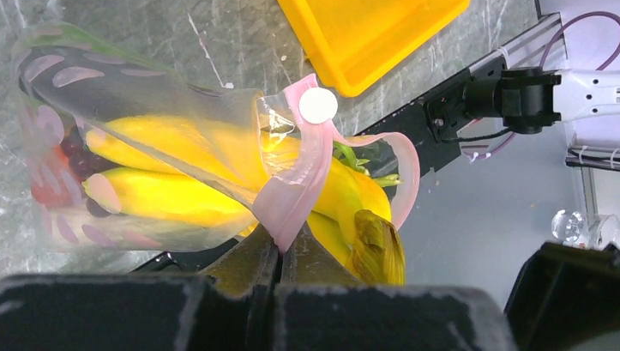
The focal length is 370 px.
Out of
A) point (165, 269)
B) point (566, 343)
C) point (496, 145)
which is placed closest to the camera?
point (566, 343)

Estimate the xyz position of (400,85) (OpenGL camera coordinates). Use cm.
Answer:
(13.2, 13.2, -54.2)

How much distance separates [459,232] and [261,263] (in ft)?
2.07

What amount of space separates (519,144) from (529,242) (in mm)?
216

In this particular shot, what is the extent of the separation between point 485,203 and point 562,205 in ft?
0.88

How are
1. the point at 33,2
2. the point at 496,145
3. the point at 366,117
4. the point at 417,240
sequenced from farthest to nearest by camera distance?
the point at 496,145 → the point at 417,240 → the point at 366,117 → the point at 33,2

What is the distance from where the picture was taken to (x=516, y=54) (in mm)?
661

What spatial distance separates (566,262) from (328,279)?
0.15 meters

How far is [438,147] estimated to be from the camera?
0.59 m

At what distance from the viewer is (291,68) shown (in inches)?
17.90

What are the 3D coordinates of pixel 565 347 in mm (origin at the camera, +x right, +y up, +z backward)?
(107, -72, -157)

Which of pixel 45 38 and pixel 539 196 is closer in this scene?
pixel 45 38

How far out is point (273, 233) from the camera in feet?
0.35

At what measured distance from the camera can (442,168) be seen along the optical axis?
606mm

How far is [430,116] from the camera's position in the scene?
569 mm

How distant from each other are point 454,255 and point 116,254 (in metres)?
0.53

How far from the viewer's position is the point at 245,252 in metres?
0.09

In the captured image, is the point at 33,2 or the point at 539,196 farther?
the point at 539,196

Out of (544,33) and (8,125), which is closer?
(8,125)

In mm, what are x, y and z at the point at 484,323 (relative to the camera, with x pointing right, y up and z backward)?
(15, -13, -32)

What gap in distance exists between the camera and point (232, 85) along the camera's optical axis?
422 mm

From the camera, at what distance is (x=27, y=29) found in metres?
0.32

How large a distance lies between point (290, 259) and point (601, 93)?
1.658ft
